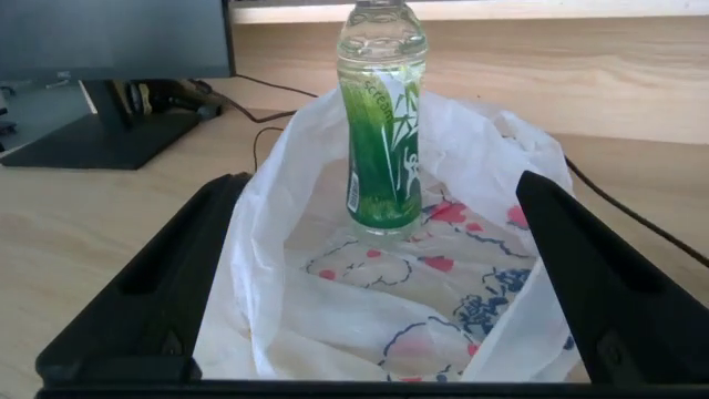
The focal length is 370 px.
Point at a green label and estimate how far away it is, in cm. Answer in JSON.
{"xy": [383, 122], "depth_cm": 26.3}
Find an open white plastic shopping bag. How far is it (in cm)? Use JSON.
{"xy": [465, 299], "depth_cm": 26.8}
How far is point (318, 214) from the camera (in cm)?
34.7
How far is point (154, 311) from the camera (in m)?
0.072
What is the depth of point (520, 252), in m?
0.306
